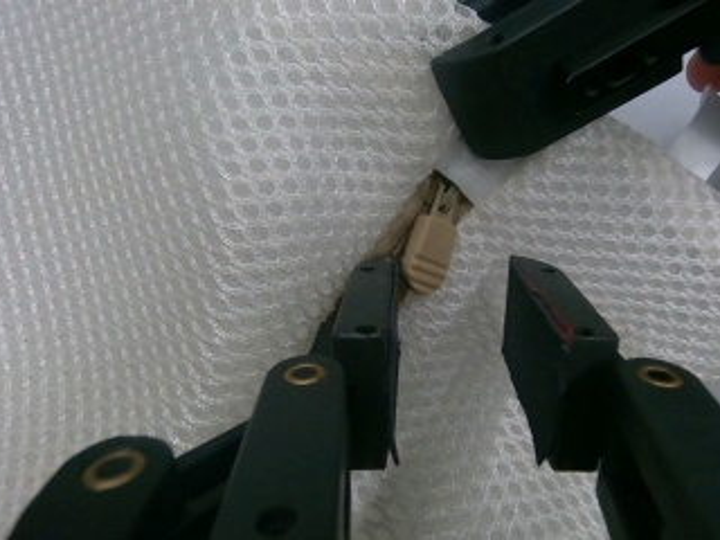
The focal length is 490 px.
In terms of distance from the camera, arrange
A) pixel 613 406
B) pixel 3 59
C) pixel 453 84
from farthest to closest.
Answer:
pixel 3 59, pixel 453 84, pixel 613 406

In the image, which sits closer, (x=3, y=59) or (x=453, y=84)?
(x=453, y=84)

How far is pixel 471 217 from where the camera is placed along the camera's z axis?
4.36 inches

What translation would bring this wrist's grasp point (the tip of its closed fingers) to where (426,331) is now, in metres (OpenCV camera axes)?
(-0.003, 0.008, 0.009)

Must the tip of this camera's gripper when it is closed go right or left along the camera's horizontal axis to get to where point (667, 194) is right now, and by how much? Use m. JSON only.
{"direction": "right", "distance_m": 0.051}

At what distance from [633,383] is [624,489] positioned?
0.014 meters

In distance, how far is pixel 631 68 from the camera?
0.275 feet

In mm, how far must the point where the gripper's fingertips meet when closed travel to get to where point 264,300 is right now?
41

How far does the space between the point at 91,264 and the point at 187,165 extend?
1.42 inches

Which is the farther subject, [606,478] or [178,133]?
[178,133]

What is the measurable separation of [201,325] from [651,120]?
0.181 meters

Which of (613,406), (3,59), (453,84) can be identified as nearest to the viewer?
(613,406)

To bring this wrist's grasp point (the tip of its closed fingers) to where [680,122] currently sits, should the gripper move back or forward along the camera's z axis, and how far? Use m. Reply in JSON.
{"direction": "forward", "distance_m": 0.073}

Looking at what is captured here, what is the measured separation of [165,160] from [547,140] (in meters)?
0.083

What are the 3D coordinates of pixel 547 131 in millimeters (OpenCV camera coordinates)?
(37, -27, 92)

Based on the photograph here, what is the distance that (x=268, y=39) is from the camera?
4.03 inches

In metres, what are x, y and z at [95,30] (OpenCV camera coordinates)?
(-0.062, -0.056, 0.120)

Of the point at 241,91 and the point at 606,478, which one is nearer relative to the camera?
the point at 606,478

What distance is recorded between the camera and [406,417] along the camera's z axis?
11.9 cm

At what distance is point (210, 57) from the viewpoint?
0.349ft

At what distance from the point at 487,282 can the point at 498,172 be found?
0.028m

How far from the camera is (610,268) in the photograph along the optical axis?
11.3cm

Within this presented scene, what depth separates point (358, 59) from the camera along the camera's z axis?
3.80 inches

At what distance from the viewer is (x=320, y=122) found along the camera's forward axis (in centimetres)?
10.0

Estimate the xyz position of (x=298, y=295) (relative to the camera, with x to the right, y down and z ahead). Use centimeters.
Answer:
(-1.4, 0.6, 11.3)

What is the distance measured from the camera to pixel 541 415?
0.244 feet
